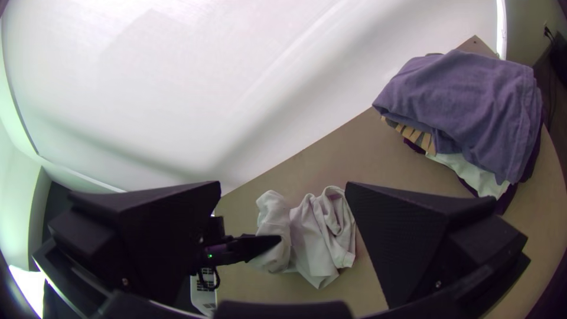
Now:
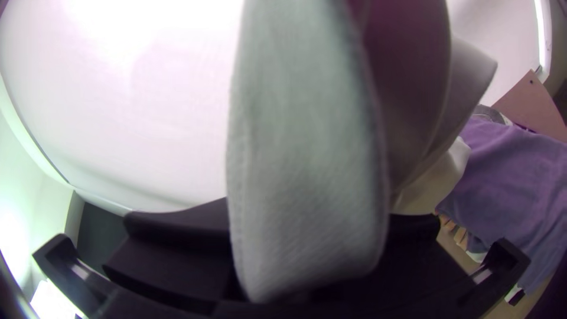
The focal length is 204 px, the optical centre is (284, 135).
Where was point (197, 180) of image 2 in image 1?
[174, 131]
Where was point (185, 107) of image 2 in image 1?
[186, 41]
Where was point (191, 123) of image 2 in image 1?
[186, 58]
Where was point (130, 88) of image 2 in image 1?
[141, 19]
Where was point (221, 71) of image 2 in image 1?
[228, 9]
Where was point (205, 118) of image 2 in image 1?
[200, 53]
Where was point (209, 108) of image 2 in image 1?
[208, 43]
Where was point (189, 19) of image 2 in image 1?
out of view
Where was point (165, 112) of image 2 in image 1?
[166, 45]
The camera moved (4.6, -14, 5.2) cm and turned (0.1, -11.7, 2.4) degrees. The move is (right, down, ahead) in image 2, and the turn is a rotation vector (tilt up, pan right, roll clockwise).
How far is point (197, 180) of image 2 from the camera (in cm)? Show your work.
Same point in image 1: (174, 131)
Lens distortion: too large to triangulate
Depth by eye ≈ 58.0 cm
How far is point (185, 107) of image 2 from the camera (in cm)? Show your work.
Same point in image 1: (186, 41)
Lens distortion: too large to triangulate
Depth by eye ≈ 34.3 cm
